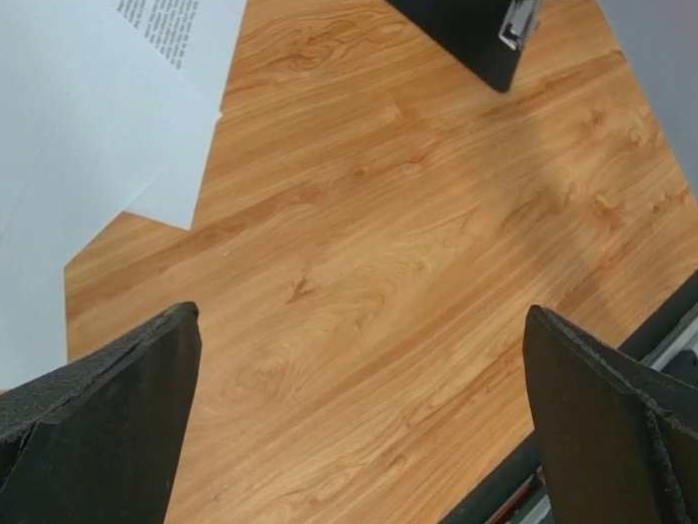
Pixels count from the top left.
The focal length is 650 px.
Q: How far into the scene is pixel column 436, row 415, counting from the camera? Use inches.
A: 20.0
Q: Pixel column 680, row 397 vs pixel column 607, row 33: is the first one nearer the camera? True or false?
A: true
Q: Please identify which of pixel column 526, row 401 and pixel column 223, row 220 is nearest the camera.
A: pixel column 223, row 220
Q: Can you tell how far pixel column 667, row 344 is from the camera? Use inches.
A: 26.5
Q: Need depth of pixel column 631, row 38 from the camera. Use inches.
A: 30.4
